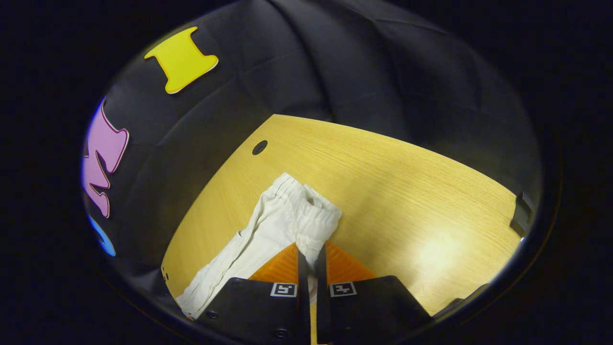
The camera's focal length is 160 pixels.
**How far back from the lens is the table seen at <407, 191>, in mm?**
Roughly 128 mm from the viewpoint.

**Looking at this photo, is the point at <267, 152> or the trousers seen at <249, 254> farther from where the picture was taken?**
The point at <267, 152>, by depth.

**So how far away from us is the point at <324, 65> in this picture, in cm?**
I'd estimate 37.5 cm.

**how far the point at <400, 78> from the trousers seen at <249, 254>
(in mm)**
It's about 565 mm.

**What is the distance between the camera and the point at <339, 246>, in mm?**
Close to 136 mm.

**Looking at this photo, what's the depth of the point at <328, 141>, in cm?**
About 23.7 cm from the camera.

